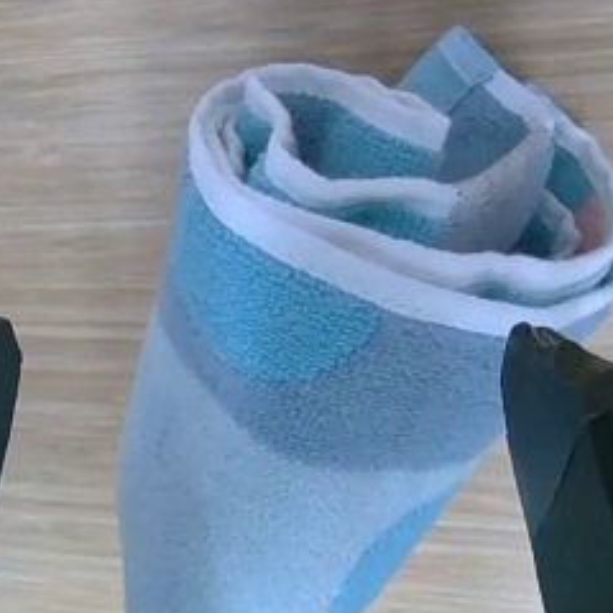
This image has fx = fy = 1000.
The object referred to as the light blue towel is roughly 13 cm long.
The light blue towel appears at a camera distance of 16 cm.
